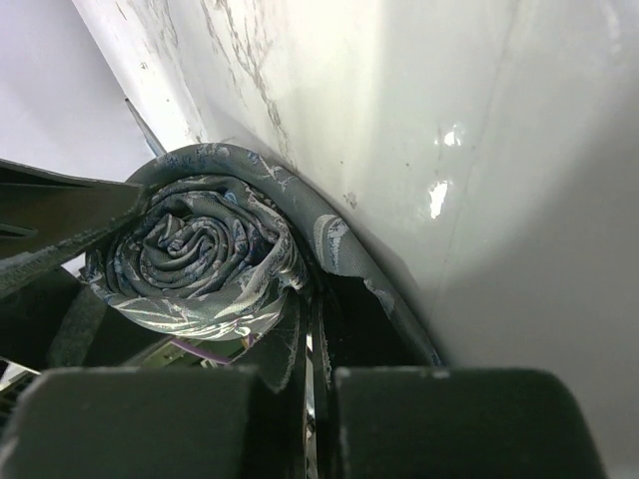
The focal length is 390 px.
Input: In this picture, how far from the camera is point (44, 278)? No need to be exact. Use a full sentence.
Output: From the lens, point (44, 278) is about 19 centimeters away.
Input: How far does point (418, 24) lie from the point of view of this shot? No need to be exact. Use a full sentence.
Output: From the viewpoint of this photo, point (418, 24) is 5 centimeters away.
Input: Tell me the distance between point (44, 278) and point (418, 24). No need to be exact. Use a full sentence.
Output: Measured point to point, point (44, 278) and point (418, 24) are 21 centimeters apart.
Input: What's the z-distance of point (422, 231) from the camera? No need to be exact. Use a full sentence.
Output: The distance between the lens and point (422, 231) is 7 centimeters.
